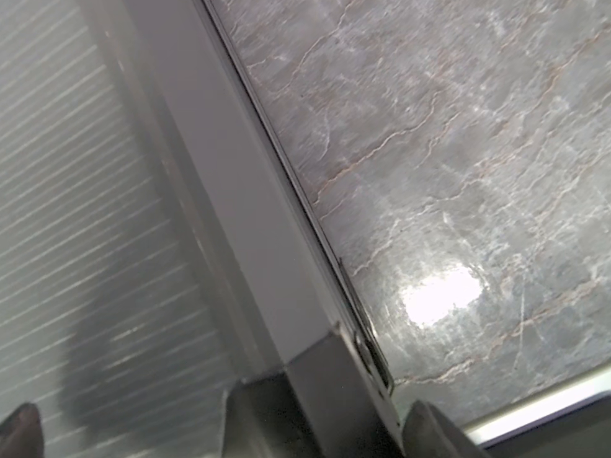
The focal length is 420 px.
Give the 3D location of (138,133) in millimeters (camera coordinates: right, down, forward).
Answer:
(-38, -20, 88)

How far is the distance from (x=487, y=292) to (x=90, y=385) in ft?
0.534

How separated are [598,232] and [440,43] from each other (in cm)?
9.4

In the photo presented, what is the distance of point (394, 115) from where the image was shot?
19.0 cm

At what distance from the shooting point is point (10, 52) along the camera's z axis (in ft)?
0.289

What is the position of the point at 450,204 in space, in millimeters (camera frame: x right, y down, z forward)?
(59, -11, 194)

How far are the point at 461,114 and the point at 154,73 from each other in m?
0.141

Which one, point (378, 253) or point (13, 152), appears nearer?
point (13, 152)

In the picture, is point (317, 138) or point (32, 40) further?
point (317, 138)

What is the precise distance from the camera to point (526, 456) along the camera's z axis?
20.6cm

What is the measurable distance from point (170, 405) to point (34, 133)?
0.228ft

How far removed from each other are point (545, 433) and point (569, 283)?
0.197 ft

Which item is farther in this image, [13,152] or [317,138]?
[317,138]

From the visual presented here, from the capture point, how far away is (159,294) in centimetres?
9.2

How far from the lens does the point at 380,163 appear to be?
0.632 feet

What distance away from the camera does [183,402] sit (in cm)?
9.5

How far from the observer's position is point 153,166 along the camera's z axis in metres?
0.088

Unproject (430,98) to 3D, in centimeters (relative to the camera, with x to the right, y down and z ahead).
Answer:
(5.1, -5.3, 18.8)

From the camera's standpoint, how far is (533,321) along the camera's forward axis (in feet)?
0.654

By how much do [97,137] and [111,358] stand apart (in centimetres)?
4.9

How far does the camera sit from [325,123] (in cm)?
19.1
